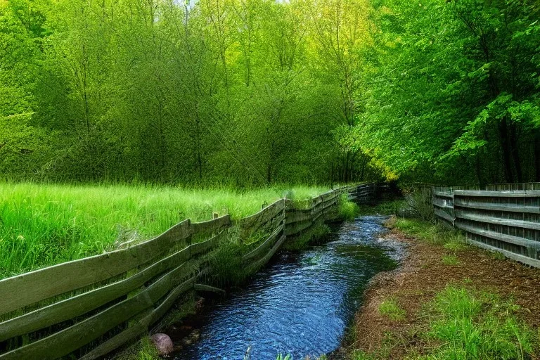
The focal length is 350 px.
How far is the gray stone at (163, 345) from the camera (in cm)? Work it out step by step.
Edge pixels: (156, 333), (168, 354)
Physical size ≈ 25.0 cm
Size in pixels = √((168 − 156)² + (354 − 333)²) = 24 px
Distance = focal length × physical size / size in pixels = 350 × 25.0 / 24 = 364.6 cm
